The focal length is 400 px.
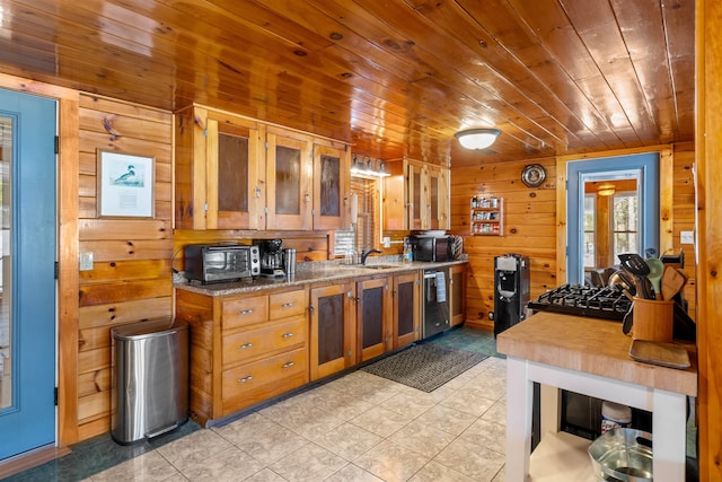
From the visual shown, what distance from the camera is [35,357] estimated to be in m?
2.33

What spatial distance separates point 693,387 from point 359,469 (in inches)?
66.3

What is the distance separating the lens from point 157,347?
248 centimetres

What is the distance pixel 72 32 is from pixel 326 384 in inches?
109

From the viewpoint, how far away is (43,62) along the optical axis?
204 centimetres

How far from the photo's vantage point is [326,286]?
328cm

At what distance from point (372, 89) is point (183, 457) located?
2416mm

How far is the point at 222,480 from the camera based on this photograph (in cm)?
206

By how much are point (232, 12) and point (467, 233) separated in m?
4.22

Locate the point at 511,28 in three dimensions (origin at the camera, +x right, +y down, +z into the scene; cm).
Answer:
(65, -92, 173)

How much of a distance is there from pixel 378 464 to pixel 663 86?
2.78 m

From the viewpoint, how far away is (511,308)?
4578mm

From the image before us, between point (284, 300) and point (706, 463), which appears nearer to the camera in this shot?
point (706, 463)

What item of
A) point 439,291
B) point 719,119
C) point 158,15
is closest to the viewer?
point 719,119

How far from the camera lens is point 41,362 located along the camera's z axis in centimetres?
235

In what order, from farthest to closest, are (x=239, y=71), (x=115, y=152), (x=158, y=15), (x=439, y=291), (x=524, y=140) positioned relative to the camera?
1. (x=439, y=291)
2. (x=524, y=140)
3. (x=115, y=152)
4. (x=239, y=71)
5. (x=158, y=15)

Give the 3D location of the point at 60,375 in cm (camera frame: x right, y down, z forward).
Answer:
(-180, 80, 240)

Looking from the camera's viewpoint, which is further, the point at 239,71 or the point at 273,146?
the point at 273,146

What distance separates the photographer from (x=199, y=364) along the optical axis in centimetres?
268

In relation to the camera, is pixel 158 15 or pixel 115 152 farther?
pixel 115 152

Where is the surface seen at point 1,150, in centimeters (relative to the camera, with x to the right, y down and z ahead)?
(-200, -50, 223)

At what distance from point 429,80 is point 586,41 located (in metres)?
0.79

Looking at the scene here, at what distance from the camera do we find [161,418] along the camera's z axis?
250 centimetres
